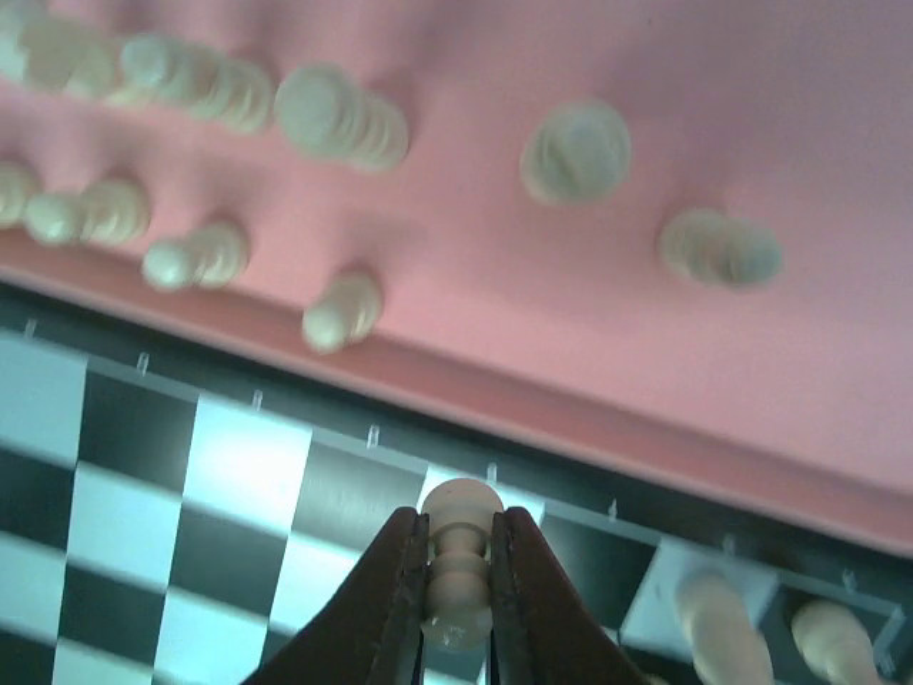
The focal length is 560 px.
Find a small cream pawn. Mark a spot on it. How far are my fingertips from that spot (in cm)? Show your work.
Where the fingertips would meet: pixel (463, 539), depth: about 9.5 cm
Small cream pawn: pixel (109, 214), depth: about 13.8 cm
Forward = object depth - fingertip depth = 13.8 - 9.5 = 4.3 cm
Right of the fingertips: about -8.8 cm
Down from the fingertips: about -6.5 cm
Total distance = sqrt(forward^2 + right^2 + down^2) = sqrt(4.3^2 + (-8.8)^2 + (-6.5)^2) = 11.8 cm
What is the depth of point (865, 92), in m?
0.126
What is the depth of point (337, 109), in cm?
9.2
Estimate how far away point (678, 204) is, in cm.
13.5
